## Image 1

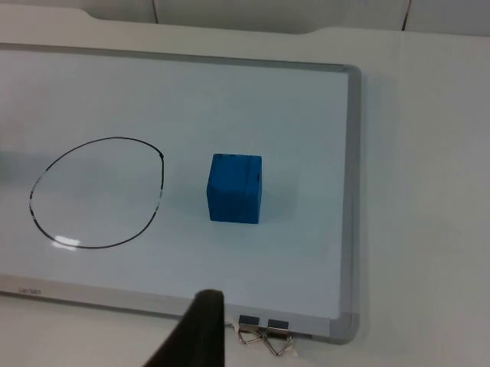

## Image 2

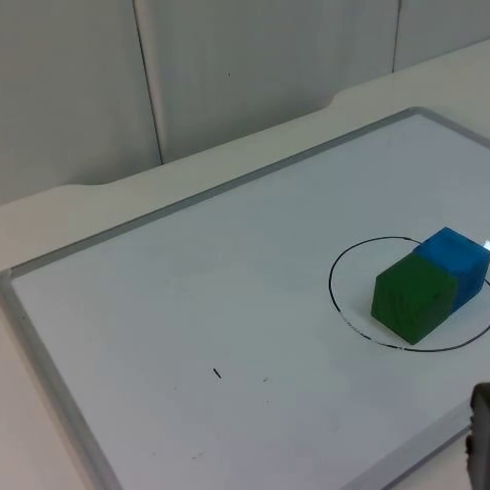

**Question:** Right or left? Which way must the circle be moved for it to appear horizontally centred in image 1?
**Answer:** right

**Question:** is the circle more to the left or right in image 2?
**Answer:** right

